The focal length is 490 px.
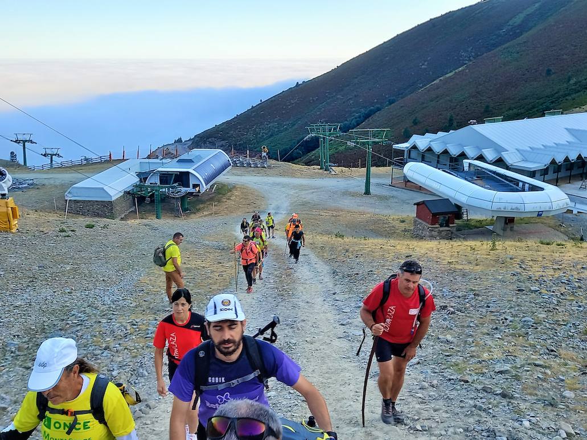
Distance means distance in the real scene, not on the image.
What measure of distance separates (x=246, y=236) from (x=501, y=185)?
22.4m

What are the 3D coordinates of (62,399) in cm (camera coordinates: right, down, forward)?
(-161, 126, 336)

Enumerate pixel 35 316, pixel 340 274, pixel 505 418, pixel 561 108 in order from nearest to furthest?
1. pixel 505 418
2. pixel 35 316
3. pixel 340 274
4. pixel 561 108

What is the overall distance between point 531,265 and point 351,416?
26.8ft

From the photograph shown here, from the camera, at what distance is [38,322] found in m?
11.0

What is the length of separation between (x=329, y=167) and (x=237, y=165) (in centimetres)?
985

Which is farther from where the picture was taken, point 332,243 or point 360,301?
point 332,243

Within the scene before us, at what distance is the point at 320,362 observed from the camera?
841 cm

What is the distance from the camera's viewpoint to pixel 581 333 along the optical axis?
8825mm

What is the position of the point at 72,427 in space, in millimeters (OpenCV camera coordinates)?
(-1565, 1468, 3411)

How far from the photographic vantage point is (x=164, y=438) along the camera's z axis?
6305mm

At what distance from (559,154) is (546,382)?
131 feet

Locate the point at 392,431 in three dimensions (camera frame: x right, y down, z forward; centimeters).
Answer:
(123, 262, 614)

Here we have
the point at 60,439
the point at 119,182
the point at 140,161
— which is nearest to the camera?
the point at 60,439

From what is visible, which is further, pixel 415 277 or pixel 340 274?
pixel 340 274

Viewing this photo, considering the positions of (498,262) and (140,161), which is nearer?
(498,262)

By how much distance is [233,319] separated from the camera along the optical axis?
134 inches

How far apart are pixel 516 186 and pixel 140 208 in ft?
89.8

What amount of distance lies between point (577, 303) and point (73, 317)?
10857mm

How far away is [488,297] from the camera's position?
10664mm

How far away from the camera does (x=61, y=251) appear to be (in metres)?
17.1

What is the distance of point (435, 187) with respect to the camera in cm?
3217

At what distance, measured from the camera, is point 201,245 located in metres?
20.8
